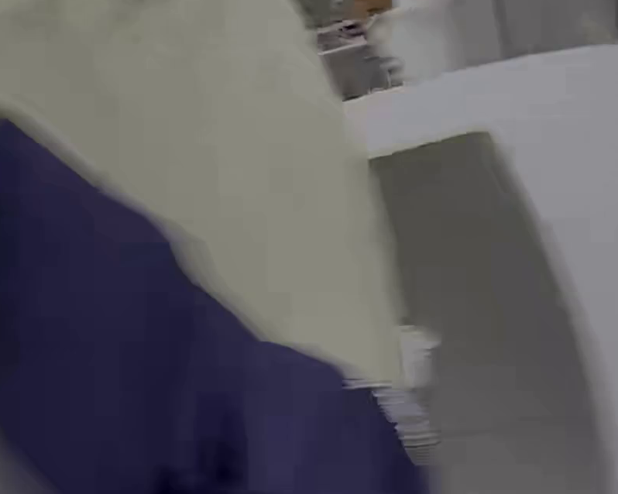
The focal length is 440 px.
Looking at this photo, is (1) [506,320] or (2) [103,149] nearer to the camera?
(2) [103,149]

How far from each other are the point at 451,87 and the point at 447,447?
1.211m

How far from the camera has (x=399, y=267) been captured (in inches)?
38.57

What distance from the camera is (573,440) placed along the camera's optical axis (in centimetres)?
65.3

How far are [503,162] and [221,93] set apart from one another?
1009mm

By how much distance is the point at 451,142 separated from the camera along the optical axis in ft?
3.862

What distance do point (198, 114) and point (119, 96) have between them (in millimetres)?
99

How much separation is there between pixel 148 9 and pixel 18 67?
0.161 meters

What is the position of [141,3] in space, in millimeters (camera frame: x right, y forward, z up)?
(-101, 263, 173)

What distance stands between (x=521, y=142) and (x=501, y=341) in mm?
688

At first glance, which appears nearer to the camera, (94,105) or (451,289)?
(94,105)

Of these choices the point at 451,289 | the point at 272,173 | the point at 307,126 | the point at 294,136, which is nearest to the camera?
the point at 272,173

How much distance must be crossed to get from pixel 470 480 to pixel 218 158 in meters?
0.674

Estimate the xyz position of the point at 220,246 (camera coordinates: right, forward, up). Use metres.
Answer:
(-0.056, 0.279, 0.001)

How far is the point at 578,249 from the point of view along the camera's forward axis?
3.118 feet

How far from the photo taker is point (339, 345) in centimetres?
57.5

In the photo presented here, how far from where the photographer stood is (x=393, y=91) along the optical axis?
155.4cm

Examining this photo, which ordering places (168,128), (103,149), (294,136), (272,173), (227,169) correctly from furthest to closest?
(294,136), (272,173), (227,169), (168,128), (103,149)

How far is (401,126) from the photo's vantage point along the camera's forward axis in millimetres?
1404

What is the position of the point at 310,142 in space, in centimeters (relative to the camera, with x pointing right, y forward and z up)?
(0.8, 76.3, 18.2)

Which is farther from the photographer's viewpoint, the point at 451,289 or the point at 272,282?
the point at 451,289

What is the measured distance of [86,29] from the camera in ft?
0.631

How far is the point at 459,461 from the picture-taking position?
696 mm
